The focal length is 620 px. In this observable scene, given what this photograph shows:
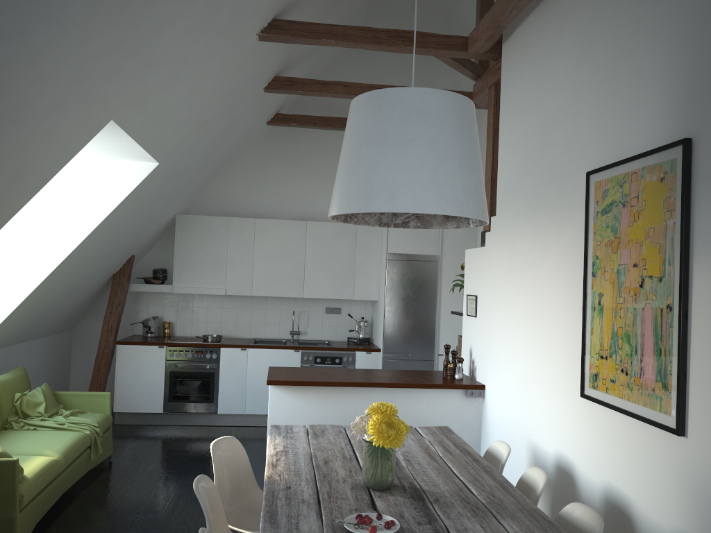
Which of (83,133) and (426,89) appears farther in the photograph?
(83,133)

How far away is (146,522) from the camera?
13.6 ft

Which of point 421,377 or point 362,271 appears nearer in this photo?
point 421,377

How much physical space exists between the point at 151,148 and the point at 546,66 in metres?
2.88

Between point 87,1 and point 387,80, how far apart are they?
5648 millimetres

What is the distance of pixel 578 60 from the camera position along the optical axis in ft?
11.4

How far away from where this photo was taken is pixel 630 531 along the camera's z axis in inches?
109

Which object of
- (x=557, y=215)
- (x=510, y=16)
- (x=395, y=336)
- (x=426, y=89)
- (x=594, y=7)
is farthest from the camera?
(x=395, y=336)

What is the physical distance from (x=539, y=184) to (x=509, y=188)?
52cm

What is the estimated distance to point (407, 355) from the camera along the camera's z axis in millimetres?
7053

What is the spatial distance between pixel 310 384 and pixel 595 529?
2.57 metres

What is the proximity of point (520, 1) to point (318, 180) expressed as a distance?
4.18 metres

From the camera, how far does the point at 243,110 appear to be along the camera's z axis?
5.99 m

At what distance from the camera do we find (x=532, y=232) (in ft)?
13.1

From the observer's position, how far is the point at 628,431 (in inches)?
111

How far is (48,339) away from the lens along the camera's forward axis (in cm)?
660

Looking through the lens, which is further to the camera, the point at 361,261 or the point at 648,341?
the point at 361,261

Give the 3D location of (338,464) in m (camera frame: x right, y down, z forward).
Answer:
(-0.08, 0.97, 3.00)

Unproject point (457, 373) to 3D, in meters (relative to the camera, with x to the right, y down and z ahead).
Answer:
(0.83, 0.87, 4.98)

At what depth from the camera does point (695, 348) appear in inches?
93.9

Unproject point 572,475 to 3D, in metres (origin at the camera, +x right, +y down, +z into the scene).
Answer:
(1.17, 1.13, 3.32)

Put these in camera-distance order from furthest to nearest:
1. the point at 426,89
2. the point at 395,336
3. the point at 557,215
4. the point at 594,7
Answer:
the point at 395,336 > the point at 557,215 > the point at 594,7 > the point at 426,89

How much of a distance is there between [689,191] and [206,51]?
3.03 m
